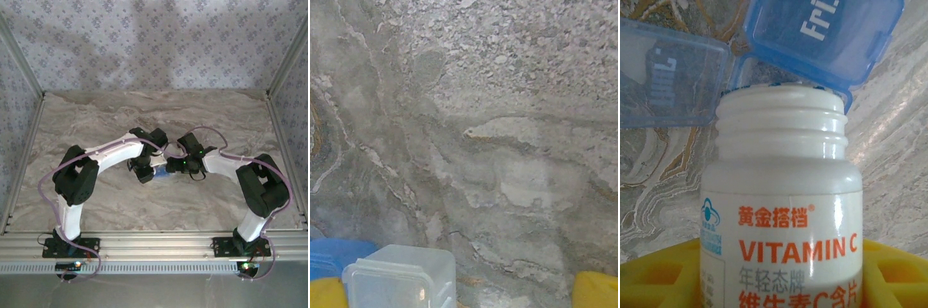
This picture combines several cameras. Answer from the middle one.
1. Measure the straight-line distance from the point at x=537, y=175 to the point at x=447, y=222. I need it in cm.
3.3 centimetres
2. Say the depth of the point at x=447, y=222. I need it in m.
0.105 metres
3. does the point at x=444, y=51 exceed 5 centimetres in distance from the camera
yes
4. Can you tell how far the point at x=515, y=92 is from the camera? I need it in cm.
9.7 centimetres
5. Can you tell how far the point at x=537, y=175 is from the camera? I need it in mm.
96 millimetres
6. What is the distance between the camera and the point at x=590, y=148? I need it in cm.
9.2 centimetres
